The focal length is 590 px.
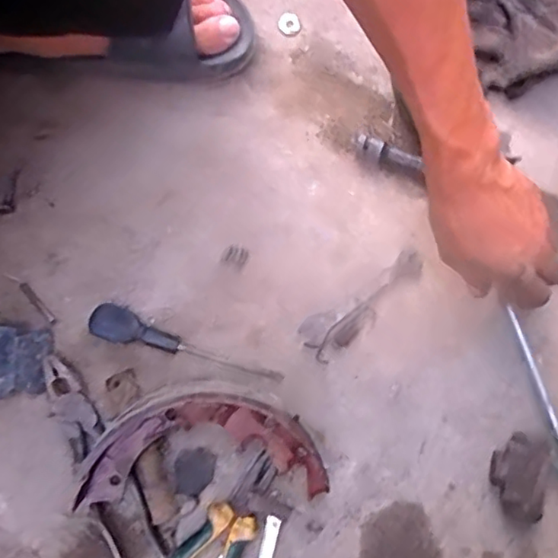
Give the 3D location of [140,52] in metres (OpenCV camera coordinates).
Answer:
(-0.125, -0.207, 0.538)

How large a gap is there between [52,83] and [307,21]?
254 millimetres

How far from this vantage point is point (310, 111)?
0.566 meters

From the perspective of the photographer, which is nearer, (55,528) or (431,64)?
(431,64)

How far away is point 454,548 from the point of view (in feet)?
1.666

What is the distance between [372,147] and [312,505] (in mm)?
323

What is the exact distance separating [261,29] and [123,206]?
22.1 cm

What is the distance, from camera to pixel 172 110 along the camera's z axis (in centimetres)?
57.4

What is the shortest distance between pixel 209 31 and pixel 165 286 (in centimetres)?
24.1

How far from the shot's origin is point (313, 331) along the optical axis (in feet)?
1.753

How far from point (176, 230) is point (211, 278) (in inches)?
2.26

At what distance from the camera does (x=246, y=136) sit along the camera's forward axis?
56.7cm

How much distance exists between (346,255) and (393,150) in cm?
10.9

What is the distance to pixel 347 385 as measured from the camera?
0.528 metres

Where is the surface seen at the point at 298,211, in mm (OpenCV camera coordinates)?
(19, -65, 555)

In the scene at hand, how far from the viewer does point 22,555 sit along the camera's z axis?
54.0 cm

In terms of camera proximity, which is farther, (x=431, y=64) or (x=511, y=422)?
(x=511, y=422)

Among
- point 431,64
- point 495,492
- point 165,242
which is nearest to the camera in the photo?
point 431,64

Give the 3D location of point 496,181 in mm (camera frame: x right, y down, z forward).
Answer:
(157, -71, 408)

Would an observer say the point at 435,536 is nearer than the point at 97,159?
Yes

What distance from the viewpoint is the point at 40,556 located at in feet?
1.766

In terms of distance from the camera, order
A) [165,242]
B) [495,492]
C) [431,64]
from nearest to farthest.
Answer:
[431,64] → [495,492] → [165,242]

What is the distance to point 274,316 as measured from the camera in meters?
0.540
